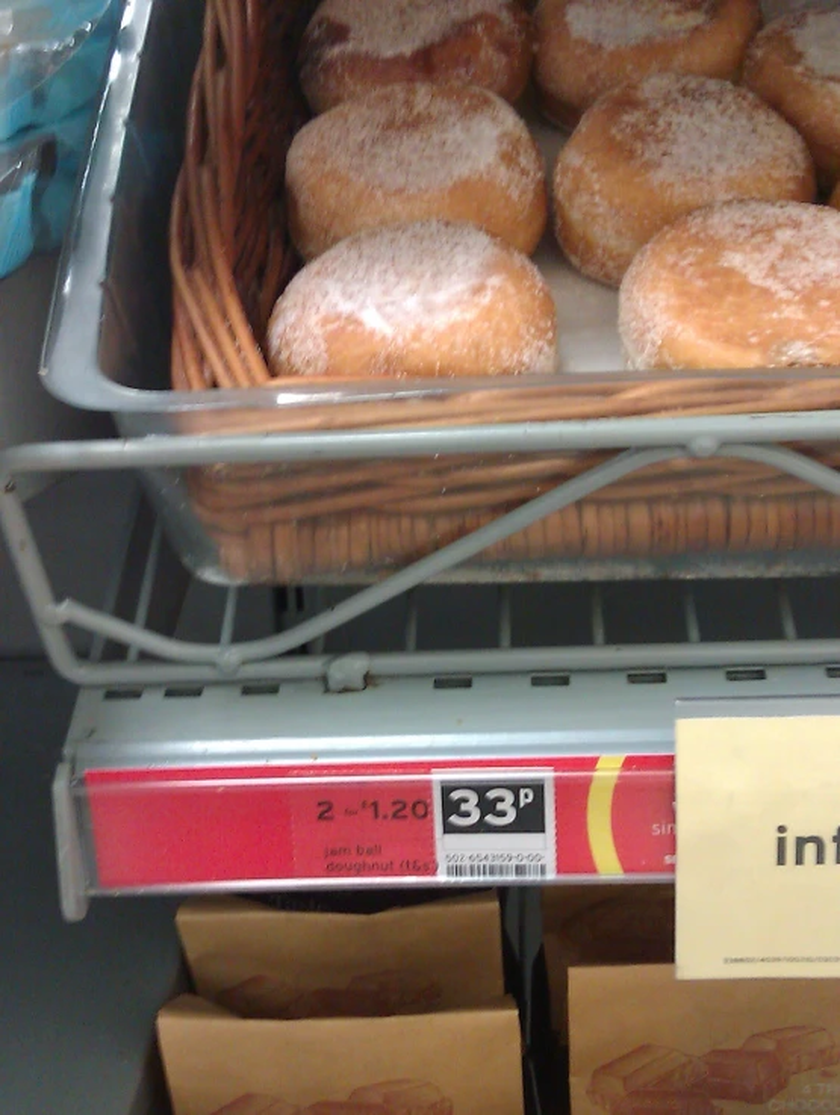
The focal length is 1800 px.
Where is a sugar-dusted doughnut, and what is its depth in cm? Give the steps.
Location: (413, 309)
Edges: (271, 318), (553, 303)
Span in the image = sqrt((553 - 271)**2 + (318 - 303)**2) = 282 px
Physical span ~ 9.1 cm
Depth = focal length * physical span / span in the image = 1800 * 9.1 / 282 = 58.1 cm
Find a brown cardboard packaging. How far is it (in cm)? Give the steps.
Location: (344, 958)
Edges: (186, 958), (501, 958)
Span in the image = 501 - 186 = 315 px
Physical span ~ 11.4 cm
Depth = focal length * physical span / span in the image = 1800 * 11.4 / 315 = 65.1 cm
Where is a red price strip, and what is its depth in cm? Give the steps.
Location: (379, 823)
Edges: (84, 823), (669, 814)
Span in the image = sqrt((669 - 84)**2 + (823 - 814)**2) = 585 px
Physical span ~ 17.5 cm
Depth = focal length * physical span / span in the image = 1800 * 17.5 / 585 = 53.8 cm
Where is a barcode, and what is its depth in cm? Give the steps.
Location: (497, 870)
Edges: (447, 870), (547, 872)
Span in the image = sqrt((547 - 447)**2 + (872 - 870)**2) = 100 px
Physical span ~ 3.0 cm
Depth = focal length * physical span / span in the image = 1800 * 3.0 / 100 = 54.0 cm
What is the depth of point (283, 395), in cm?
51.4
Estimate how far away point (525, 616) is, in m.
0.828
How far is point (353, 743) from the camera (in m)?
0.541
